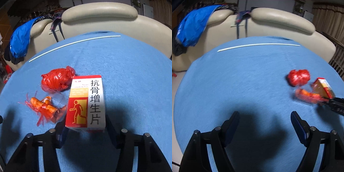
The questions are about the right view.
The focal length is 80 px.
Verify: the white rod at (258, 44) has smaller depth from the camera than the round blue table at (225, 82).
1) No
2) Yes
1)
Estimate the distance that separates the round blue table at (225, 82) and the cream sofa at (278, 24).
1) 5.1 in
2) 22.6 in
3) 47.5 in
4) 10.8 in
2)
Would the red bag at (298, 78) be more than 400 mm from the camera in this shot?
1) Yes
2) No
2)
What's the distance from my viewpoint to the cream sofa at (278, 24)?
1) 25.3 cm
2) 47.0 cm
2)
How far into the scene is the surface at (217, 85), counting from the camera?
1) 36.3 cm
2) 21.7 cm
2)
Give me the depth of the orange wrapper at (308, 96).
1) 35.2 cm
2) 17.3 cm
2)
